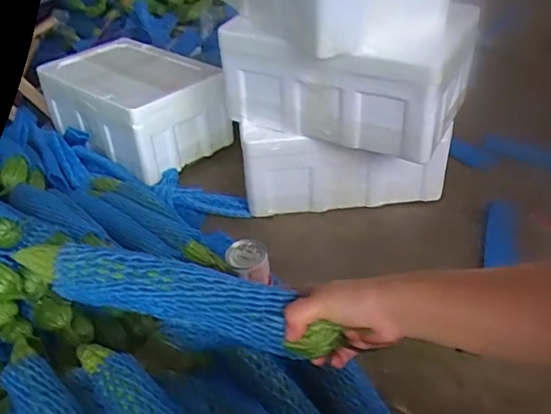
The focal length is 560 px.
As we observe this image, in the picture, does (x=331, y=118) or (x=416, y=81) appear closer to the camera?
(x=416, y=81)

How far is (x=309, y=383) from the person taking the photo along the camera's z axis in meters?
0.697

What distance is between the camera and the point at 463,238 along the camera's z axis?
115.3cm

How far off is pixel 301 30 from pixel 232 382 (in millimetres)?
526

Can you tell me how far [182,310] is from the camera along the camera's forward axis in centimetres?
52.0

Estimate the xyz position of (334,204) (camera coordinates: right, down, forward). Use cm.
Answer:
(11.8, -0.6, 111.1)

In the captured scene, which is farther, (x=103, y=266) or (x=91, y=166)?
(x=91, y=166)

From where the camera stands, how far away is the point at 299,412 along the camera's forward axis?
25.95 inches

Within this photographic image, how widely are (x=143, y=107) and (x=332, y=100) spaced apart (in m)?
0.371

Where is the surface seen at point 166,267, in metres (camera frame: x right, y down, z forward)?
(-0.105, 0.059, 0.538)

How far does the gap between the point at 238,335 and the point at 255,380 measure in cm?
22.6

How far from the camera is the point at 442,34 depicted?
1.097 metres

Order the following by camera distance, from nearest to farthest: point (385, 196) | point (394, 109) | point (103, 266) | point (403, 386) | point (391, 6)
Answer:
point (103, 266), point (403, 386), point (394, 109), point (391, 6), point (385, 196)

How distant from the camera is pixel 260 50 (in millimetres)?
937

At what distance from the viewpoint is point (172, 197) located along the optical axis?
1079mm

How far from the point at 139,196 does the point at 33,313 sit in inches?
13.45

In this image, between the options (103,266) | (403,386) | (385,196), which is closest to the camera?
(103,266)

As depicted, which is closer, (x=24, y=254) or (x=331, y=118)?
(x=24, y=254)

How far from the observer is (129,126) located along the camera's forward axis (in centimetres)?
109.8

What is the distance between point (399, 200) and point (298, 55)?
384 mm

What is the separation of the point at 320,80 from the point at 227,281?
1.582ft

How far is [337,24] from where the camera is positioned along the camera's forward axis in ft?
3.625

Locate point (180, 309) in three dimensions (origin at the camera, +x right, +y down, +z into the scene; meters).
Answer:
(-0.088, 0.095, 0.520)
